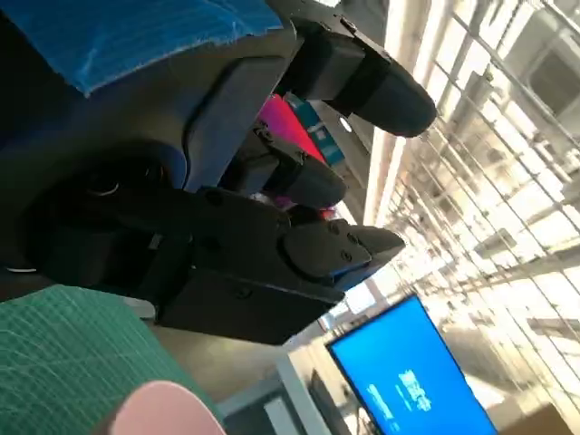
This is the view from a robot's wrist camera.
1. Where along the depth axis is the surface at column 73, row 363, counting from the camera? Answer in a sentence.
The camera depth at the surface at column 73, row 363 is 13.4 inches.
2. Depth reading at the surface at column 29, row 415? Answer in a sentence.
By my estimate, the surface at column 29, row 415 is 10.7 inches from the camera.
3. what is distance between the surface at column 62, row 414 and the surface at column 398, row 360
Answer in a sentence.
The segment joining the surface at column 62, row 414 and the surface at column 398, row 360 has a length of 38.9 inches.
